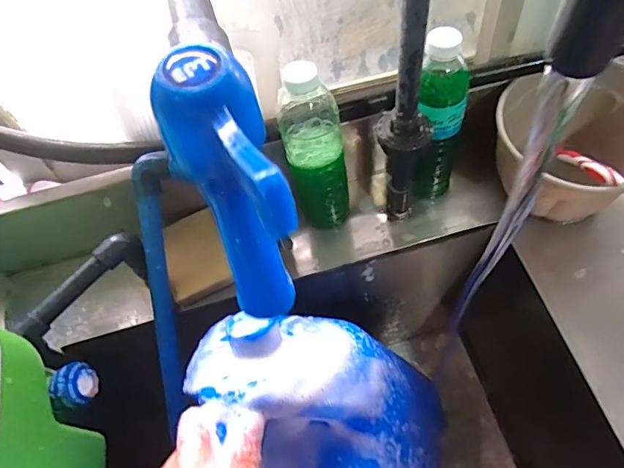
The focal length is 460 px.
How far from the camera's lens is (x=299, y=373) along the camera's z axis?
0.328m

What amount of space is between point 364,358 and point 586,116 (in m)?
0.422

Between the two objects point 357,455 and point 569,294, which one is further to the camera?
point 569,294

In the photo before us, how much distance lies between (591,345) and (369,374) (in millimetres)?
261

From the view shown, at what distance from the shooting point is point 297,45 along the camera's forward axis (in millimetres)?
582

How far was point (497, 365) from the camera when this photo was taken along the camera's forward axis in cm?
71.6

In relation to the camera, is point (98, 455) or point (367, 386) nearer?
point (367, 386)

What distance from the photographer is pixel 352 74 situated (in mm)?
633

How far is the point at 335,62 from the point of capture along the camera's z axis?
0.613 meters

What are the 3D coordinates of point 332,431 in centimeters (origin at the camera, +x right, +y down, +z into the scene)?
(1.7, 15.1, 35.4)

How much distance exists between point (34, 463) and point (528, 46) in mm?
695

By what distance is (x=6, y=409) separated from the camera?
333mm

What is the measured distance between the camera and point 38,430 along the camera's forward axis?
14.04 inches

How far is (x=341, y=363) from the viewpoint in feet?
1.127

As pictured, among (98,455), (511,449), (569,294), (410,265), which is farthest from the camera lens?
(511,449)

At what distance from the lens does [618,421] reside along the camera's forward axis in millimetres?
412

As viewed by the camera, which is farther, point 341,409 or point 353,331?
point 353,331

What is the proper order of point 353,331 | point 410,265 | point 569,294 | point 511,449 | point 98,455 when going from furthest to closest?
point 511,449, point 410,265, point 569,294, point 98,455, point 353,331

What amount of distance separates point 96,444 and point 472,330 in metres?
0.567

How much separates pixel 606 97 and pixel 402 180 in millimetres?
259

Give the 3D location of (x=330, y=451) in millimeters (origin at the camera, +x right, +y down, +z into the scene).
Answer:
(15, 165, 350)

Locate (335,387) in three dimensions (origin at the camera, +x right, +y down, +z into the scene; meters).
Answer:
(0.017, 0.109, 0.330)

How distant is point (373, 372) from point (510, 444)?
1.608 feet
